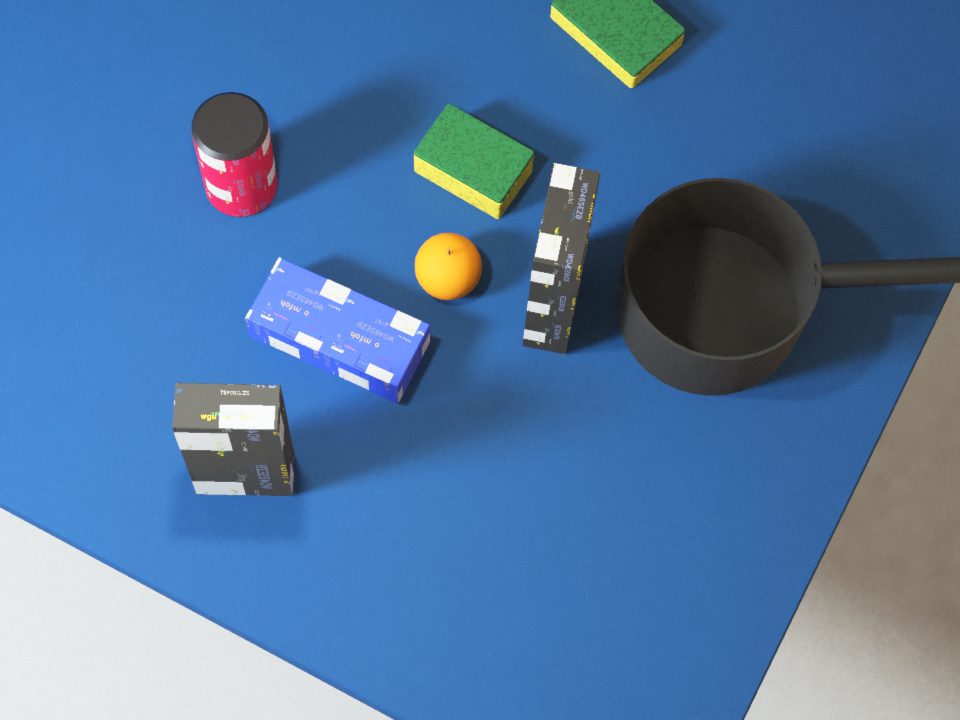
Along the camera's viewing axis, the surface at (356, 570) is 5.5 ft out.
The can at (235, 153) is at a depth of 5.5 ft.
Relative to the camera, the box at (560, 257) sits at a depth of 5.2 ft.
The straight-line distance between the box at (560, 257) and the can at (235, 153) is 1.0 ft.
